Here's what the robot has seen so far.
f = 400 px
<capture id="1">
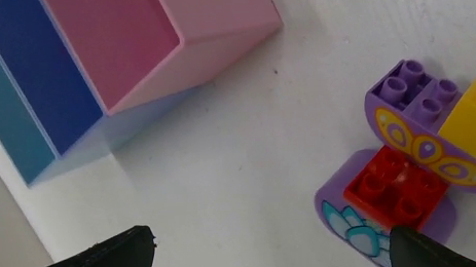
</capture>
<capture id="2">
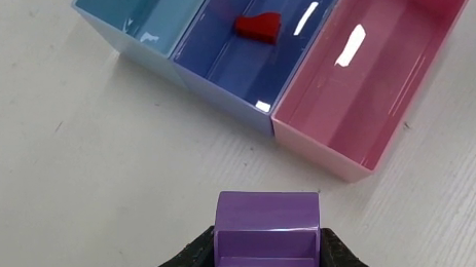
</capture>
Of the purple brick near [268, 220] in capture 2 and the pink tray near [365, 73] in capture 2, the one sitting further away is the pink tray.
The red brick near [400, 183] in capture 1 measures 31 mm across.
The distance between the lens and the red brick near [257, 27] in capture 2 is 308 mm.
